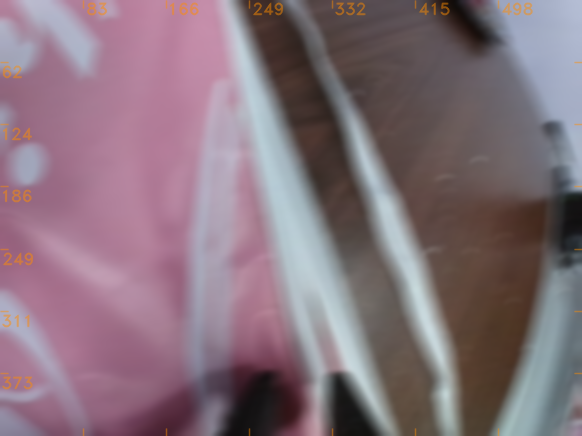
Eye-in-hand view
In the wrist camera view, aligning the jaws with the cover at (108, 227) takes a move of 0.056 m to the left and 0.055 m up.
